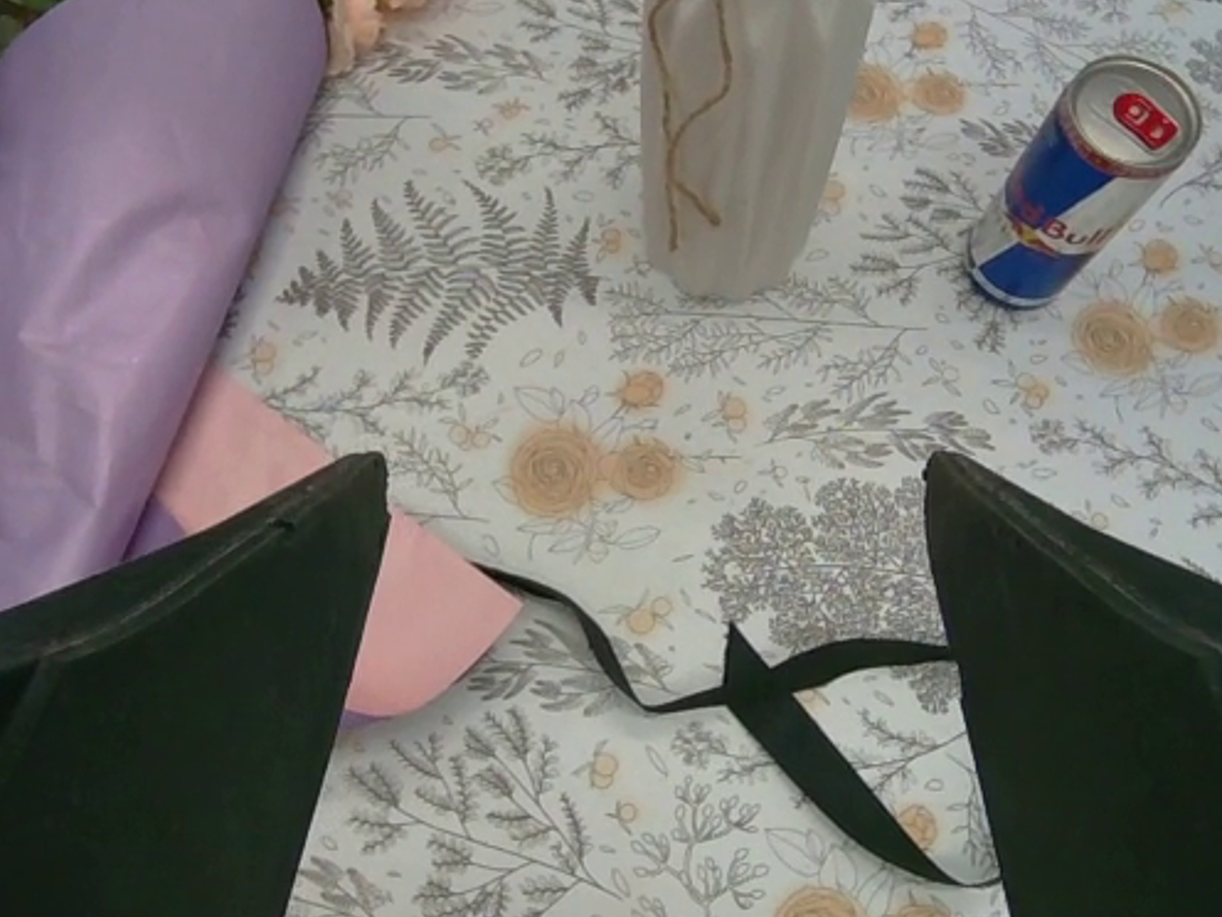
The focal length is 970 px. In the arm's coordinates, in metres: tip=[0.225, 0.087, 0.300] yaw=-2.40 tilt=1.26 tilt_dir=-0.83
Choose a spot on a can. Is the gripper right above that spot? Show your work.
Can: at (1122, 126)
Where the gripper would land: (652, 649)
Offset right in the picture ≈ 0.176 m
Offset up in the picture ≈ 0.178 m
Picture right, in the arm's axes = (cos(yaw), sin(yaw)) = (cos(-2.40), sin(-2.40)) = (-0.737, -0.675)
Picture up, in the arm's axes = (-sin(yaw), cos(yaw)) = (0.675, -0.737)
Move = offset right × picture right + offset up × picture up = 0.176 × (-0.737, -0.675) + 0.178 × (0.675, -0.737) = (-0.010, -0.250) m
Target = tip + move = (0.225, 0.087) + (-0.010, -0.250) = (0.215, -0.163) m
Length of the move = √((-0.010)² + (-0.250)²) = 0.250 m
Lined up (within 0.02 m)? 0.250 ≥ 0.02, so no
